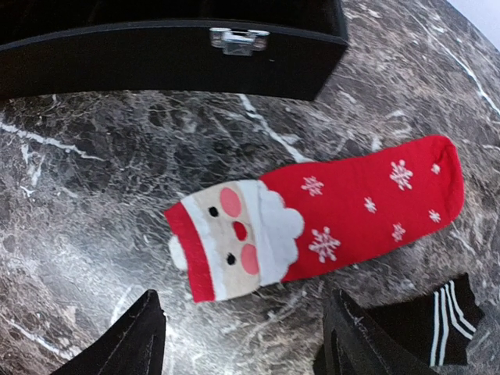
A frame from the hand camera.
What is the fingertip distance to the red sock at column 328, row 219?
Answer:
~107 millimeters
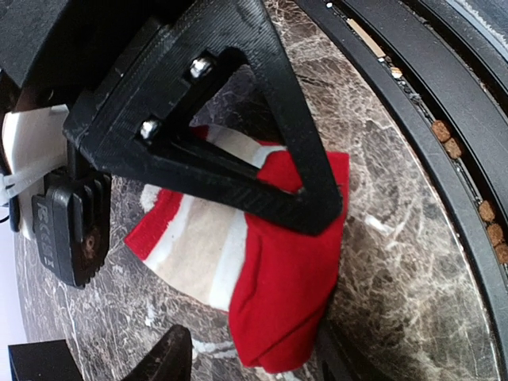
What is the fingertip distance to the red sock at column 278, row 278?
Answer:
~26 millimeters
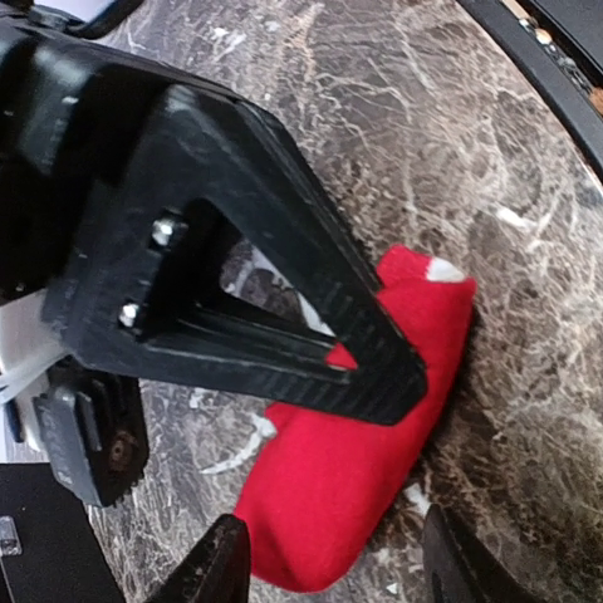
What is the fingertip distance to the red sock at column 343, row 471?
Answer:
~16 millimeters
